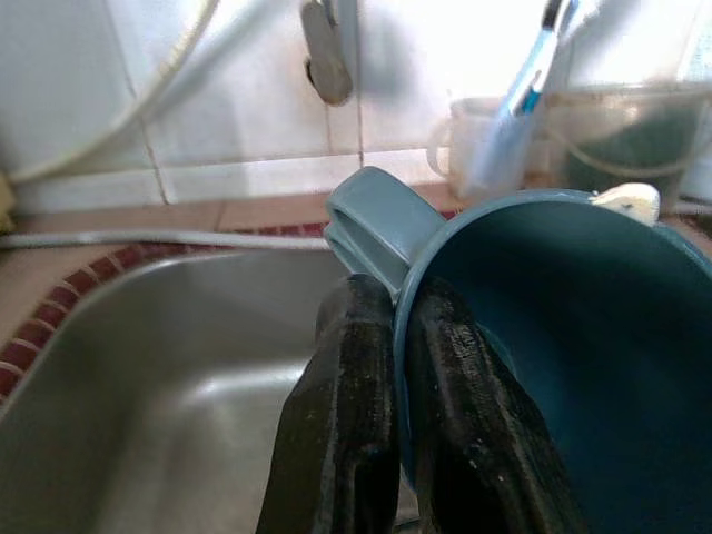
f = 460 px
i need the depth for pixel (671, 61)
In cm, please.
About 38.4 centimetres
Which of pixel (550, 230) or pixel (96, 246) is the shorter distance from the camera?
Pixel (550, 230)
Please tell me the depth of pixel (317, 361) as seen from the camera. In cm, please.
About 6.3 centimetres
Give me the range from the camera to pixel (167, 395). In cm, please.
About 39.0 centimetres
